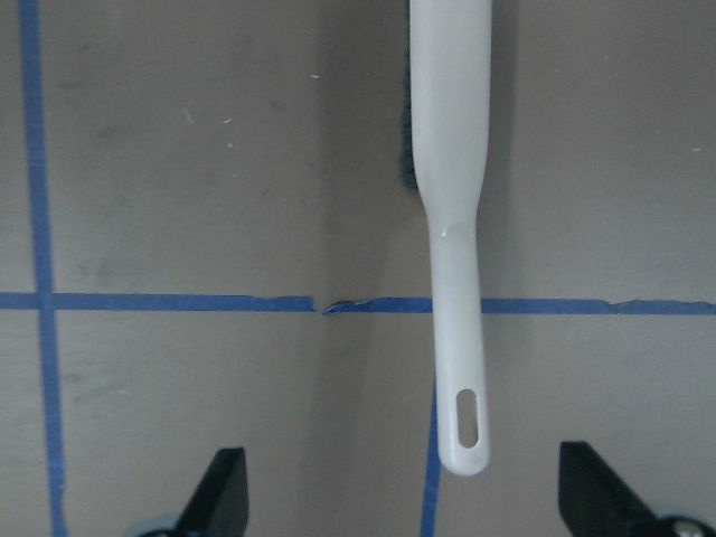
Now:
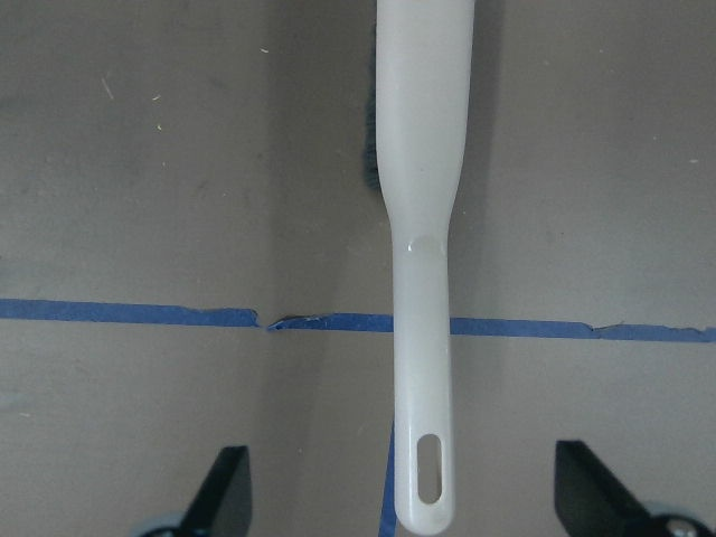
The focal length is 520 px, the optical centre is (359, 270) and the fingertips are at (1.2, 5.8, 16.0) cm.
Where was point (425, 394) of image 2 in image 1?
[462, 356]
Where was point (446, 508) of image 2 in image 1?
[483, 451]
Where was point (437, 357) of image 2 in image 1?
[471, 326]
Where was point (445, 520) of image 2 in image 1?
[483, 461]
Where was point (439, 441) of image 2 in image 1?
[474, 395]
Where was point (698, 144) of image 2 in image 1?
[700, 135]
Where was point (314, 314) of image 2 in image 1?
[362, 299]
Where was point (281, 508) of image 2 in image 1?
[337, 471]
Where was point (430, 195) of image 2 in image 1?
[459, 189]
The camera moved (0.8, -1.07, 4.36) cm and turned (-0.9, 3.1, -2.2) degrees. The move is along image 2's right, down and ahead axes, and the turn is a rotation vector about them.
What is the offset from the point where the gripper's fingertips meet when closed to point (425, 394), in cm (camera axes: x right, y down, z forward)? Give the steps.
Match in image 1: (462, 356)
Lens distortion: small
Corrected for the turn = (462, 356) rotated by (0.9, -3.1, 2.2) degrees = (430, 350)
Disparity in y = 350 - 394 = -44 px
Pixels from centre = 350 - 270 = 80 px
Depth = (focal length × move down - pixels from centre × move ahead) / disparity = (520 × (-1.07) - 80 × 4.36) / (-44) = (-556.4 - 348.8) / (-44) = -905.2 / (-44) = 20.6 cm
Right of the camera = (x - centre x) × depth / focal length = (425 - 359) × 20.6 / 520 = 2.6 cm
Down from the camera = (y - centre y) × depth / focal length = (394 - 270) × 20.6 / 520 = 4.9 cm
From the fingertips = (right, down, depth) - fingertips = (2.6, 4.9, 20.6) - (1.2, 5.8, 16.0) = (1.4, -0.9, 4.6) cm
Would the fingertips close on that exact spot? no
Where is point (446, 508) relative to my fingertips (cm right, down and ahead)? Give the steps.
Match in image 1: (483, 451)
Lens distortion: small
Corrected for the turn = (483, 451) rotated by (0.9, -3.1, 2.2) degrees = (446, 444)
Disparity in y = 444 - 508 = -64 px
Pixels from centre = 444 - 270 = 174 px
Depth = (focal length × move down - pixels from centre × move ahead) / disparity = (520 × (-1.07) - 174 × 4.36) / (-64) = (-556.4 - 758.64) / (-64) = -1315.04 / (-64) = 20.5 cm
Right of the camera = (x - centre x) × depth / focal length = (446 - 359) × 20.5 / 520 = 3.4 cm
Down from the camera = (y - centre y) × depth / focal length = (508 - 270) × 20.5 / 520 = 9.4 cm
From the fingertips = (right, down, depth) - fingertips = (3.4, 9.4, 20.5) - (1.2, 5.8, 16.0) = (2.2, 3.6, 4.5) cm
Would the fingertips close on that exact spot? no
